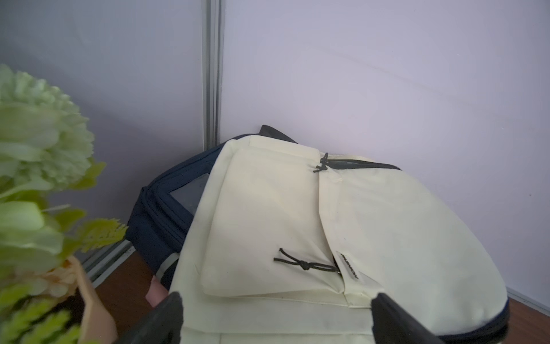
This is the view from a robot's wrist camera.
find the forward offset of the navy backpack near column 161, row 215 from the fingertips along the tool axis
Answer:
6.1 in
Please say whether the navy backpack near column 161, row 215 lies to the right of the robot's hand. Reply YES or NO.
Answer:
NO
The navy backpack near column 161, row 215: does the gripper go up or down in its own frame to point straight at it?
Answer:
down
